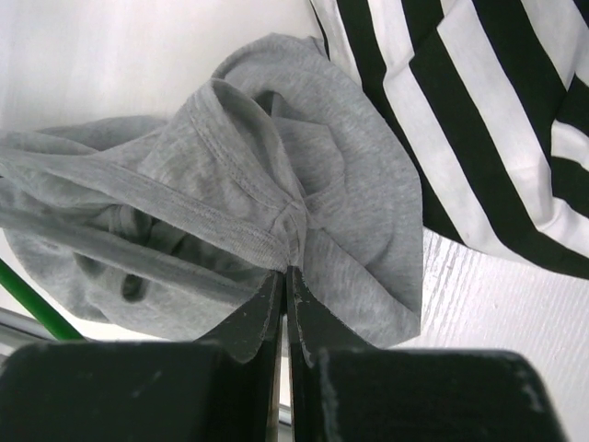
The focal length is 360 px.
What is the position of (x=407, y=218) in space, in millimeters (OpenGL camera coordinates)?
(65, 3, -209)

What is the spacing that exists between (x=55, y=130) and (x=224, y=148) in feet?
0.587

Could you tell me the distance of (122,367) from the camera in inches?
1.28

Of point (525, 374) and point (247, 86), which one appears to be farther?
point (247, 86)

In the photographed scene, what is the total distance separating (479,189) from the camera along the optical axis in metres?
0.201

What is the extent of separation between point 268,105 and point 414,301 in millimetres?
149

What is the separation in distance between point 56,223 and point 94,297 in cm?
6.8

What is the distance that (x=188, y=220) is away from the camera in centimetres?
16.1

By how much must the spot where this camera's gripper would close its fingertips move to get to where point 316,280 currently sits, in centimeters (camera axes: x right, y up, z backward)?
(1.6, -1.1, -5.2)

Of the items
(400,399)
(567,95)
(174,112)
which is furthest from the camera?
(174,112)

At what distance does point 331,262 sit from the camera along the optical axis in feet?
0.662

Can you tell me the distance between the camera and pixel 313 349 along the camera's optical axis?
6.9cm

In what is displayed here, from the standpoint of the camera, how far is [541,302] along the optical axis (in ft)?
0.749

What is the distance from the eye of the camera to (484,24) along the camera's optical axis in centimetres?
18.0

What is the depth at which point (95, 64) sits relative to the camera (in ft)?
0.872

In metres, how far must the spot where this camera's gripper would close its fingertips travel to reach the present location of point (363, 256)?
0.078

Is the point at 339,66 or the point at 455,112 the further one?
the point at 339,66

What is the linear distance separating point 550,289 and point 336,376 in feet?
0.830

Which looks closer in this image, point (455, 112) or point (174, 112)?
point (455, 112)

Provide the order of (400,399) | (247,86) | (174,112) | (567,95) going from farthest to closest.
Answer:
1. (174,112)
2. (247,86)
3. (567,95)
4. (400,399)

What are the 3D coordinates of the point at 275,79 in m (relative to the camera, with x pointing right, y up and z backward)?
(-0.011, 0.083, -0.208)

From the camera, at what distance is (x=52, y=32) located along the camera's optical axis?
269 mm

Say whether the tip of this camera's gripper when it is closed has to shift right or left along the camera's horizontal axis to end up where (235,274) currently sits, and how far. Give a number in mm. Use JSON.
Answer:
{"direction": "left", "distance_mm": 28}

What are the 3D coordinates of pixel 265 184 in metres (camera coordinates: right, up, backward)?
(-0.013, 0.018, -0.167)

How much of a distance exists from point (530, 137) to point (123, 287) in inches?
9.49

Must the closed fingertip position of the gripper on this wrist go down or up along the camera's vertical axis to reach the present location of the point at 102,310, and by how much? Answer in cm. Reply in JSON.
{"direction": "down", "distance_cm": 4.1}

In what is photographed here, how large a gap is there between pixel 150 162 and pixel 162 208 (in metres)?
0.024
